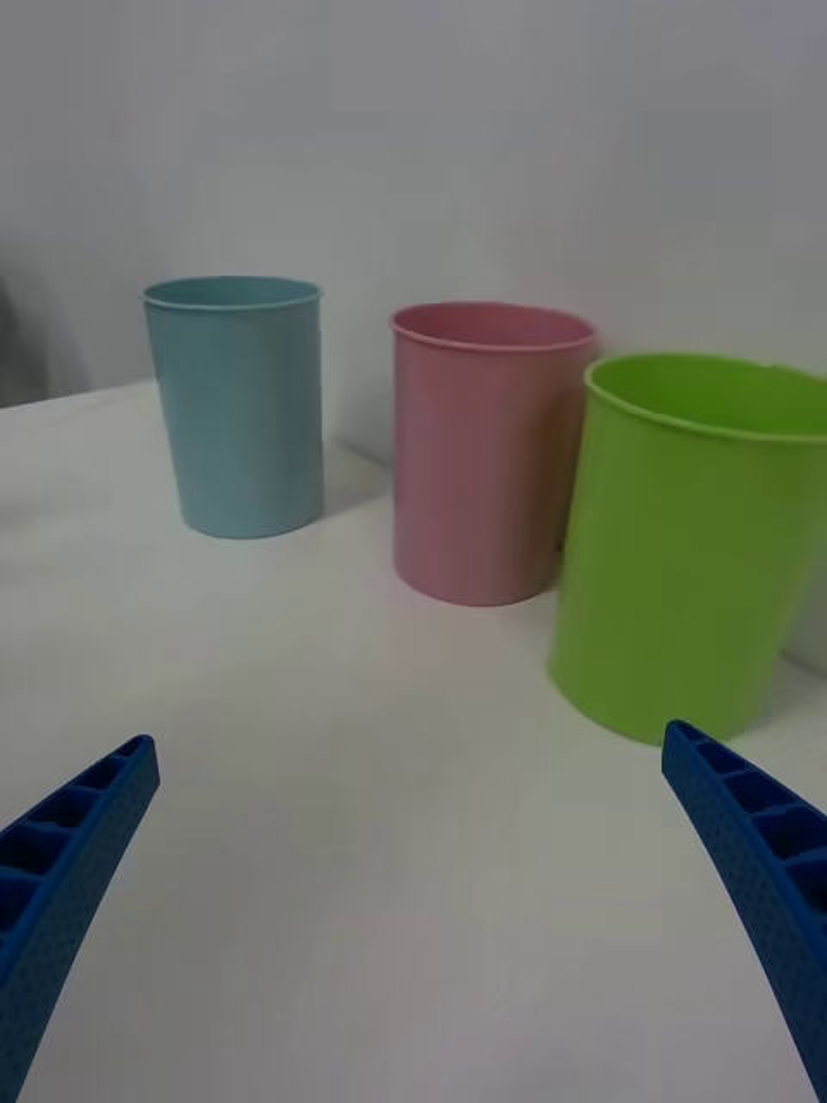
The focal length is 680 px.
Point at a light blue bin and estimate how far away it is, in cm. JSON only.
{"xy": [240, 385], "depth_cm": 58.4}
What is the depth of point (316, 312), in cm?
61.4
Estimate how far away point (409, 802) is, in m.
0.406
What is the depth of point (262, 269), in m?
0.870
